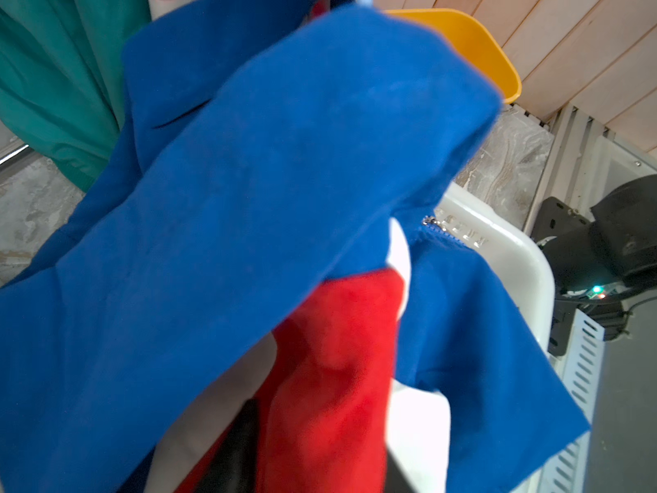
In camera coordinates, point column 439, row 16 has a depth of seventeen inches.
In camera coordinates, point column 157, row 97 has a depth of four inches.
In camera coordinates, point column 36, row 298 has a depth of four inches.
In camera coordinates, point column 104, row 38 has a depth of five inches.
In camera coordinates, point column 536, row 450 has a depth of six inches.
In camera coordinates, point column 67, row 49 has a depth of six inches.
